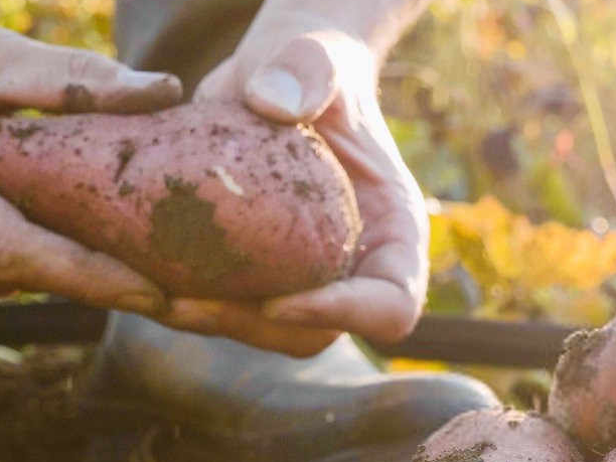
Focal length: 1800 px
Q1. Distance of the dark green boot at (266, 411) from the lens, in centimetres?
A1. Maybe 101.5 centimetres.

